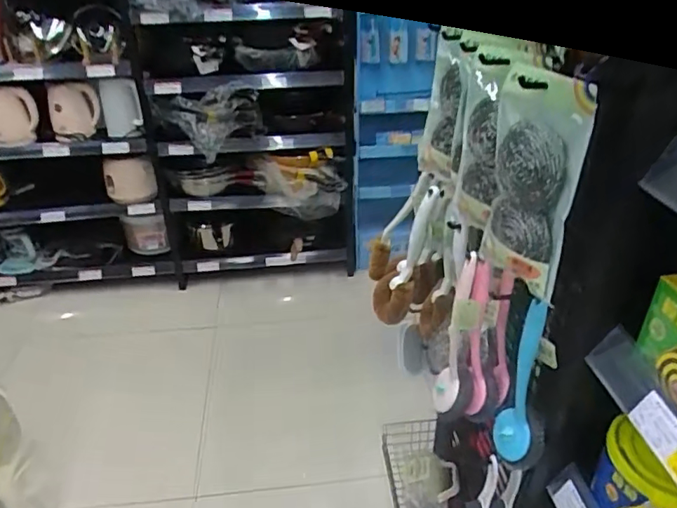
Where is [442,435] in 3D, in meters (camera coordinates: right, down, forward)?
(0.274, 0.479, 1.415)

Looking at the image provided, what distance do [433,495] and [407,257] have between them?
1.903 feet

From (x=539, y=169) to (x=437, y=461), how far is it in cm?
93.8

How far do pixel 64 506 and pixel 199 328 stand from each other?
1.000 meters

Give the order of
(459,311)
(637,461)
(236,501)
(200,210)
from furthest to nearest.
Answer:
(200,210) → (236,501) → (459,311) → (637,461)

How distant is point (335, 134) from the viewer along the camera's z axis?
8.903ft

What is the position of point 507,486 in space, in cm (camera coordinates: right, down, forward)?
(27.4, 37.7, 86.9)

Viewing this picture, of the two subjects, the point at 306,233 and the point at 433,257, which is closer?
the point at 433,257

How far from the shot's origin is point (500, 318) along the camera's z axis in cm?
81.5

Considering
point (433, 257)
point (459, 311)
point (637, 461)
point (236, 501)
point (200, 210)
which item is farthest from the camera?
point (200, 210)

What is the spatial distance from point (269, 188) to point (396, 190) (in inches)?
26.52

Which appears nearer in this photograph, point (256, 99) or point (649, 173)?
point (649, 173)

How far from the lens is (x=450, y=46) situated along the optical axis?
827 mm

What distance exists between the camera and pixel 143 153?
107.42 inches

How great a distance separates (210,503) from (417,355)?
1670mm

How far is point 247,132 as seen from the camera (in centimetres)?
254.5

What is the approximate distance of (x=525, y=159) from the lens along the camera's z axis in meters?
0.564

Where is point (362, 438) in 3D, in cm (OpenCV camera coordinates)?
(8.9, 69.2, 200.5)

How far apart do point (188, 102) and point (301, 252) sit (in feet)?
3.095

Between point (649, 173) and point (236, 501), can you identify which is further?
point (236, 501)

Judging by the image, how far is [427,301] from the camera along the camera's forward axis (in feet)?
3.445

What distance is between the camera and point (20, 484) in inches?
57.74

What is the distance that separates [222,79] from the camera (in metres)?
2.607
